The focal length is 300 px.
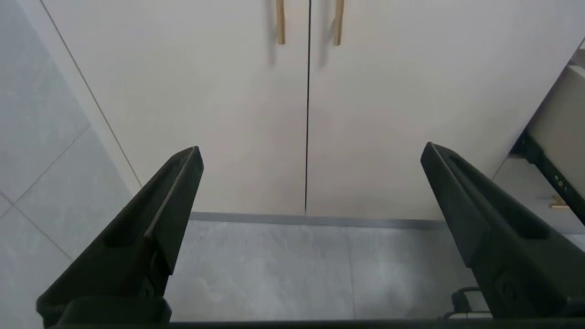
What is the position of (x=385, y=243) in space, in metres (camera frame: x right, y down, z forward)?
(0.252, 0.207, 0.791)

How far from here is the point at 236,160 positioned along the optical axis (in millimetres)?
602

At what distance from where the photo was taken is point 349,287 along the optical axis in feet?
2.323

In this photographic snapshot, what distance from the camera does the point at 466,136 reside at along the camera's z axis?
54.3 cm

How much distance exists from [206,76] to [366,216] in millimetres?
478

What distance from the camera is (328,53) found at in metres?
0.443

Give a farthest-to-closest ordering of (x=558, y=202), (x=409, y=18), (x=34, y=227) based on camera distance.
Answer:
(x=558, y=202), (x=34, y=227), (x=409, y=18)

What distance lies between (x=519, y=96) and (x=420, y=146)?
172 mm

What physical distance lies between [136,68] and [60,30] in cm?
10.8

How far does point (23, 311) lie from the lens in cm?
45.7

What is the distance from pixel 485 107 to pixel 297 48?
335mm

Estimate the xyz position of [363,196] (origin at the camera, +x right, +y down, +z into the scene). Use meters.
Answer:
(0.163, 0.069, 0.669)

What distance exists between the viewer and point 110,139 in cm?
57.2

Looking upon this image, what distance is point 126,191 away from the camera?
0.674 meters

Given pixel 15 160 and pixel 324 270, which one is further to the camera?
pixel 324 270

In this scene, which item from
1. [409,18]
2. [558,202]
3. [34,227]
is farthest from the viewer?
[558,202]

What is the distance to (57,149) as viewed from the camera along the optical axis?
49.8 centimetres

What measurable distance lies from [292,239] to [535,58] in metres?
0.625

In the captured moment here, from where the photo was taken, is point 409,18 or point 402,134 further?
point 402,134

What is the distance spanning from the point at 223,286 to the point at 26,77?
0.551 m

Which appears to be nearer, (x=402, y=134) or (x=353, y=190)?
(x=402, y=134)

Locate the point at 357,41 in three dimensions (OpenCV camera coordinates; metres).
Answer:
(0.097, -0.181, 0.430)

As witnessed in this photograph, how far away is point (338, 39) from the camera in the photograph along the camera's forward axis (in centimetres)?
40.8
